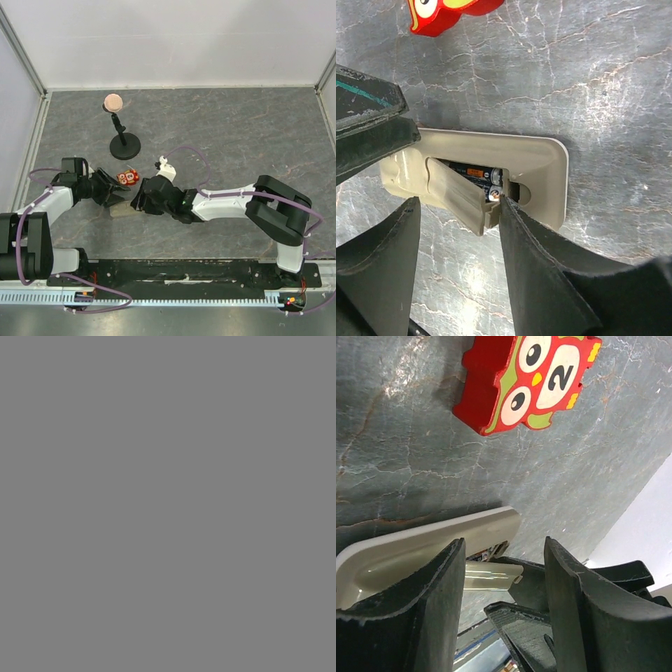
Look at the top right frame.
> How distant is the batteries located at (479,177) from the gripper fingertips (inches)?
About 0.7 in.
